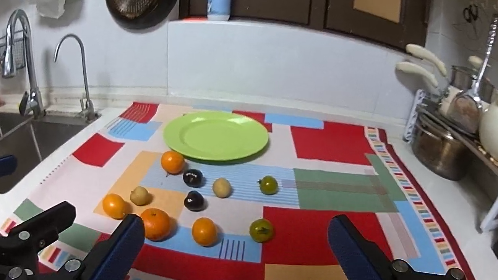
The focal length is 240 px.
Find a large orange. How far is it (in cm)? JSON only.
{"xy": [157, 222], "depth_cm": 25.3}
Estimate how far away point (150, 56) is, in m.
0.58
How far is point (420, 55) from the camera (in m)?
0.42
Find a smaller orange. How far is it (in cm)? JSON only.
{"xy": [204, 228], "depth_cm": 25.6}
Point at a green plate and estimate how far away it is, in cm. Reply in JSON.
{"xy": [221, 136], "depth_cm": 50.5}
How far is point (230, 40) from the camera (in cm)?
54.3
